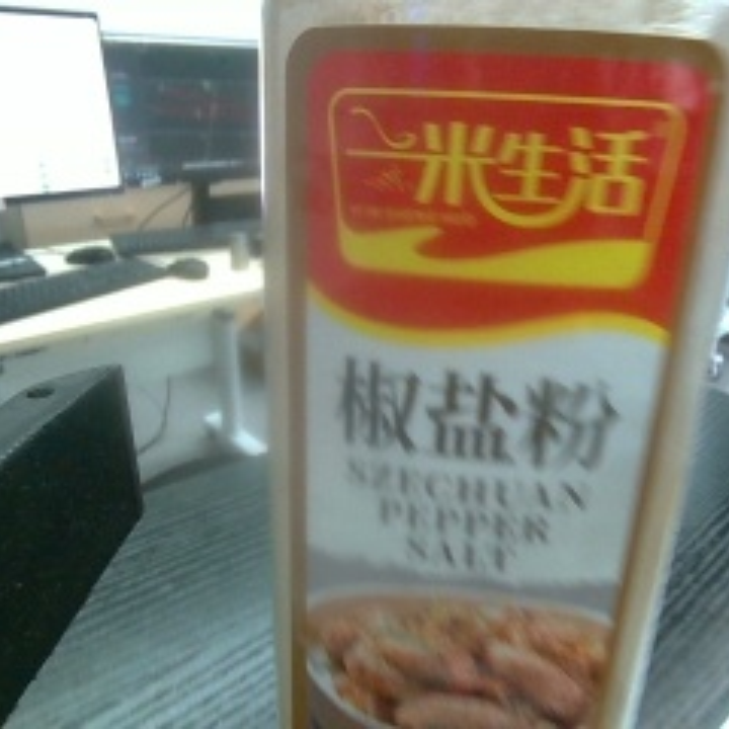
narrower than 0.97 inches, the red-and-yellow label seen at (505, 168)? no
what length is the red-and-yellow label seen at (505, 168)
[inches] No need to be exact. 2
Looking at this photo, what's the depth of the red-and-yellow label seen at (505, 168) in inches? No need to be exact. 3
